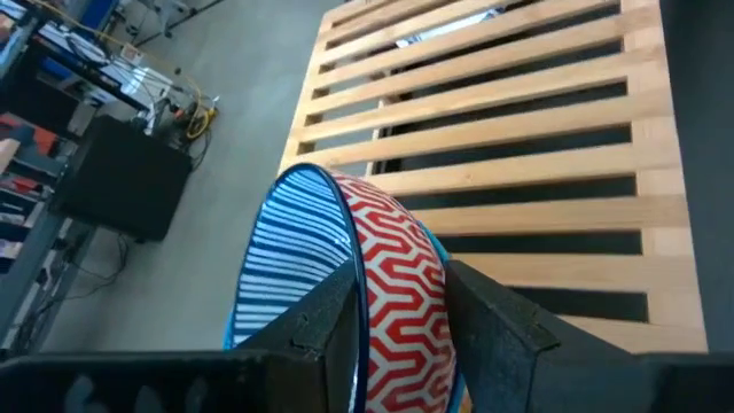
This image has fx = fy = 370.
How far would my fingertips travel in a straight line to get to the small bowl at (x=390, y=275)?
My estimate: 1.5 cm.
